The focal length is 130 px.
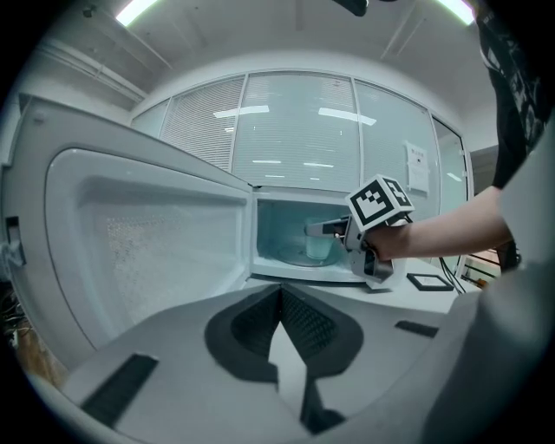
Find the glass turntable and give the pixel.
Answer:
(296, 257)

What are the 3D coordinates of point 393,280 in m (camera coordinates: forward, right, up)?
(0.269, 0.310, -0.161)

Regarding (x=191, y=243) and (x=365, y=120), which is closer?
(x=191, y=243)

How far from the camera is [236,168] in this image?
102.7 centimetres

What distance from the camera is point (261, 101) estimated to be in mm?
952

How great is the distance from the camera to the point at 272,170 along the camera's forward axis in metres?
1.00

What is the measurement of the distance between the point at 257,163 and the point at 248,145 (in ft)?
0.62

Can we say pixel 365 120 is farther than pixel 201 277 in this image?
Yes

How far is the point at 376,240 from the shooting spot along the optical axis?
0.579ft

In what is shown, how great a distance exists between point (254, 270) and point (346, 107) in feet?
4.73

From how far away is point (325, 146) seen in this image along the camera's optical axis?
0.94 m

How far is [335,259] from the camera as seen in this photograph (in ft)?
1.24

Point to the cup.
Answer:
(319, 245)

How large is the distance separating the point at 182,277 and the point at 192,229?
58mm

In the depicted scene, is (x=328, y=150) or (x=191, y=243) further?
(x=328, y=150)

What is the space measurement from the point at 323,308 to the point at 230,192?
0.20 m

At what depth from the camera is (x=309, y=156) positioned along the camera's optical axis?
95.7cm

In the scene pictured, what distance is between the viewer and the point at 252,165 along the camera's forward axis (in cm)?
101.0

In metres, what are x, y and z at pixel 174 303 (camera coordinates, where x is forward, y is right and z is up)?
(0.106, -0.114, -0.090)
